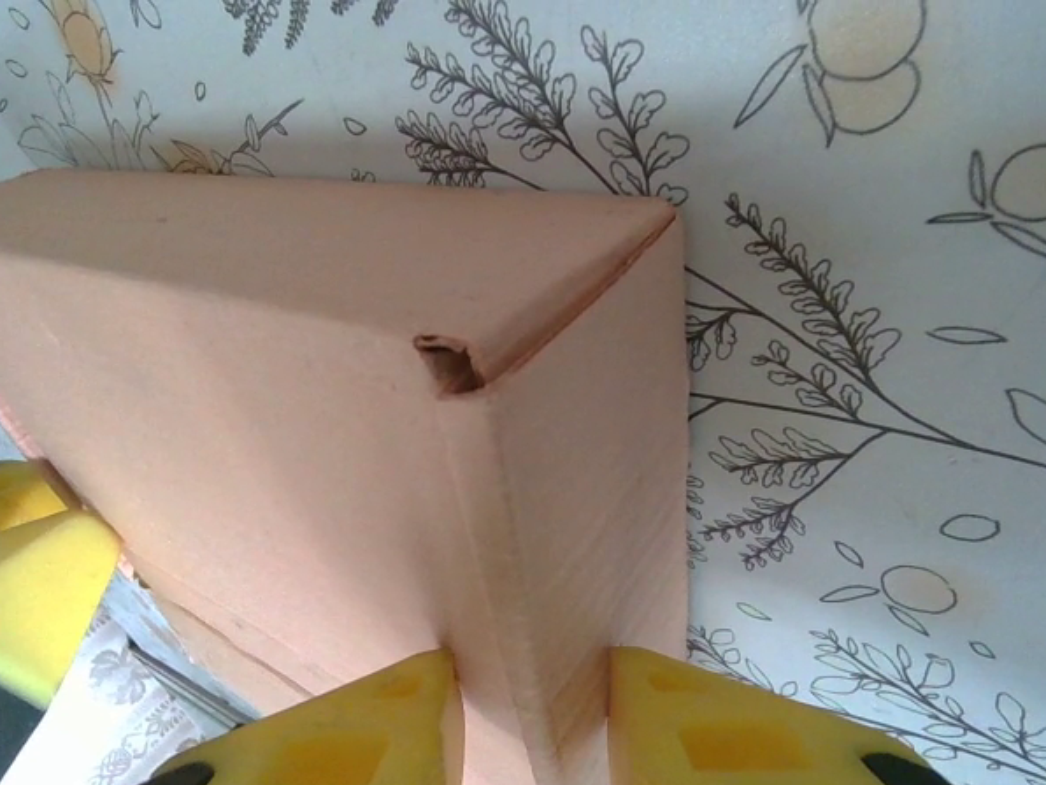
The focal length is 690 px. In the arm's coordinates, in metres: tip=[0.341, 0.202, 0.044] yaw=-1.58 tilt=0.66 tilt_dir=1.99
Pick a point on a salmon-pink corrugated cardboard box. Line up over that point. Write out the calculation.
Salmon-pink corrugated cardboard box: at (371, 420)
Going straight down, the gripper lands at: (535, 682)
Offset right in the picture ≈ -0.017 m
Offset up in the picture ≈ 0.042 m
Picture right, in the arm's axes = (cos(yaw), sin(yaw)) = (cos(-1.58), sin(-1.58)) = (-0.009, -1.000)
Picture up, in the arm's axes = (-sin(yaw), cos(yaw)) = (1.000, -0.009)
Move = offset right × picture right + offset up × picture up = -0.017 × (-0.009, -1.000) + 0.042 × (1.000, -0.009) = (0.042, 0.017) m
New position = tip + move = (0.341, 0.202) + (0.042, 0.017) = (0.383, 0.219) m
Distance to move = √(0.042² + 0.017²) = 0.045 m
Lined up already (within 0.02 m)? 0.045 ≥ 0.02, so no
